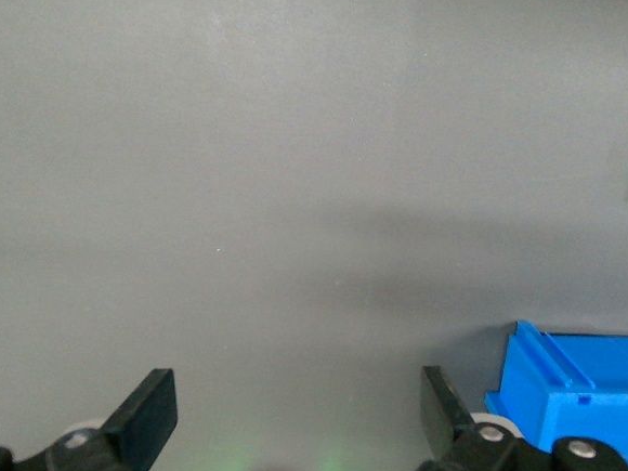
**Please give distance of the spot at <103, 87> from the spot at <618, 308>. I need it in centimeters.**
69.8

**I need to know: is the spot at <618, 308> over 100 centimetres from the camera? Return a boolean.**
false

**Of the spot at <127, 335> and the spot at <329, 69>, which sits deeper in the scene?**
spot at <127, 335>

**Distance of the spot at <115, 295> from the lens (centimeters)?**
56.8

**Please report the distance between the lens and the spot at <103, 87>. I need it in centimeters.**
48.9

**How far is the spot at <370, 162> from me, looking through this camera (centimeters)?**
49.8

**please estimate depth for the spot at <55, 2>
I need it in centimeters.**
46.5

